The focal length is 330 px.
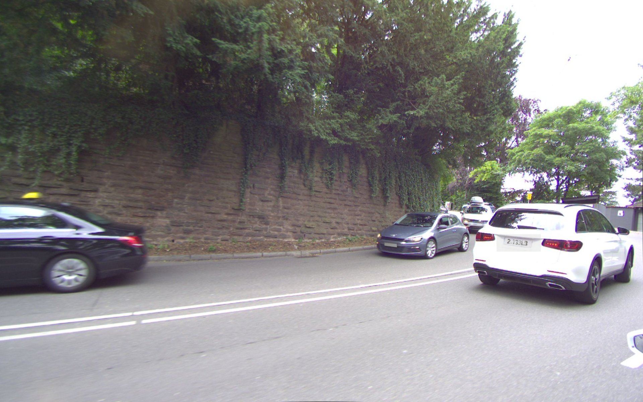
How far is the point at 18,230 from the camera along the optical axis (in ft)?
20.7

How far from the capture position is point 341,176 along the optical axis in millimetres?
12700

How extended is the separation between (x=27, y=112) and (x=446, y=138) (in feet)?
55.6

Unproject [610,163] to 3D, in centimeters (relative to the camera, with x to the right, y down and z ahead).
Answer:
(2848, -382, 3282)

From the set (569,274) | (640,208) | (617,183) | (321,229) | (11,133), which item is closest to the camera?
(569,274)

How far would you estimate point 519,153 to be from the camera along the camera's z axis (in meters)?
37.5

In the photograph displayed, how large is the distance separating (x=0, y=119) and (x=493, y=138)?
23988 millimetres

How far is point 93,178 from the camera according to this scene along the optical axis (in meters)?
8.55

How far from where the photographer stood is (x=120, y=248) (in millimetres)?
5736

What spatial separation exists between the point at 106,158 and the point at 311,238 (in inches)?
255

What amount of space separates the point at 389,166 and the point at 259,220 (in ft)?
22.2

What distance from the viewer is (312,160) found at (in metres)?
11.8

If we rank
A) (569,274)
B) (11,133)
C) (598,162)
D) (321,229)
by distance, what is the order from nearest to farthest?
(569,274)
(11,133)
(321,229)
(598,162)

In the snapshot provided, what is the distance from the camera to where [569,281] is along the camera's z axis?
16.5 ft

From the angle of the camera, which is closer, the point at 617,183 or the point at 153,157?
the point at 153,157

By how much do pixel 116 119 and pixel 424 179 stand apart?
579 inches

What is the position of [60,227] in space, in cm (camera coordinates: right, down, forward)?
(-518, 46, 649)

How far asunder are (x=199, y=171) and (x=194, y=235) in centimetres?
180

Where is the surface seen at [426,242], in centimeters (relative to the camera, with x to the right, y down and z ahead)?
(317, 114, 1019)

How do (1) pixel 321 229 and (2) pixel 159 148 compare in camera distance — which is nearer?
(2) pixel 159 148

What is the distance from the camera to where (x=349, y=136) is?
11668 mm

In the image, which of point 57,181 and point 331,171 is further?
point 331,171

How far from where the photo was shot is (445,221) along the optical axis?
12.0 metres
